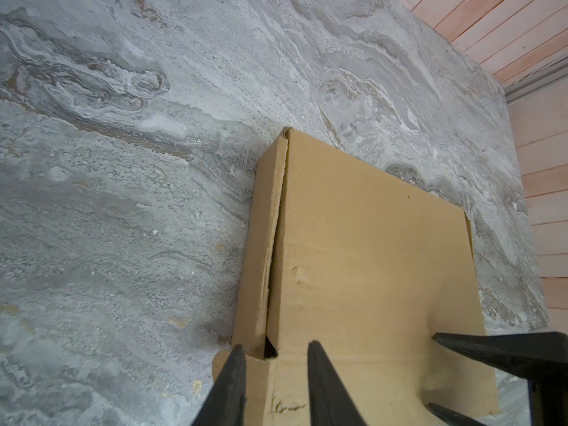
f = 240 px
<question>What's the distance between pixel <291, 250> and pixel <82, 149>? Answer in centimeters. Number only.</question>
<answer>16</answer>
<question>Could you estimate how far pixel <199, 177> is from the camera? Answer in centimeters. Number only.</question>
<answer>21</answer>
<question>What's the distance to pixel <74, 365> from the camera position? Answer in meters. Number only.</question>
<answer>0.14</answer>
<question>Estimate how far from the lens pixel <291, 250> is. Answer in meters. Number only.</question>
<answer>0.17</answer>
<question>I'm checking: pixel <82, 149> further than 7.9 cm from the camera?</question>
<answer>yes</answer>
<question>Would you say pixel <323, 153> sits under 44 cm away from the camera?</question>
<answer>yes</answer>
